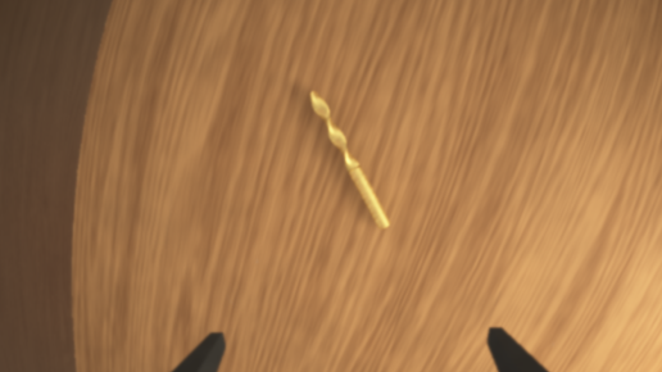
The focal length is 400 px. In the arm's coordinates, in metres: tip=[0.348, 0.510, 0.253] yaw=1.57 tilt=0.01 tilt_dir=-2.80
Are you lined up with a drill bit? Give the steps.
Drill bit: at (350, 163)
Where the gripper would land: (354, 184)
Gap right in the image ≈ -0.002 m
Gap up in the image ≈ 0.016 m
Image right, in the arm's axes = (cos(yaw), sin(yaw)) = (cos(1.57), sin(1.57)) = (0.001, 1.000)
Image up, in the arm's axes = (-sin(yaw), cos(yaw)) = (-1.000, 0.001)
Move = gap right × image right + gap up × image up = -0.002 × (0.001, 1.000) + 0.016 × (-1.000, 0.001) = (-0.016, -0.002) m
Goal = tip + move = (0.348, 0.510) + (-0.016, -0.002) = (0.332, 0.508) m
Length of the move = √((-0.016)² + (-0.002)²) = 0.016 m
Lined up (within 0.02 m)? 0.016 < 0.02, so yes
